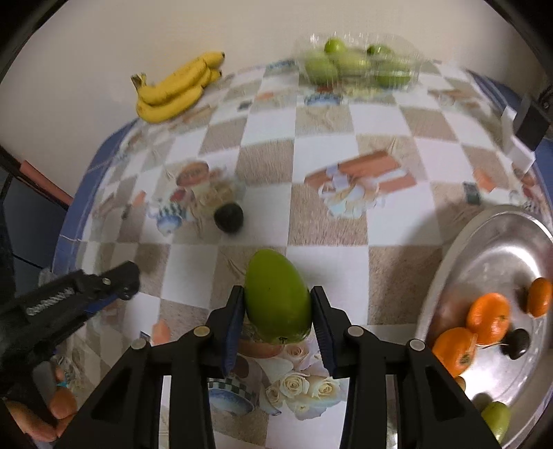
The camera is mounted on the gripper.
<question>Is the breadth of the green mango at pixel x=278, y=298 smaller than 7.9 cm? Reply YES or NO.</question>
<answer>YES</answer>
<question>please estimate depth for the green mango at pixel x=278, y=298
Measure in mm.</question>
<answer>around 99 mm</answer>
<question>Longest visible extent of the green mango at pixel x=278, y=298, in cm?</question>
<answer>around 5.2 cm</answer>
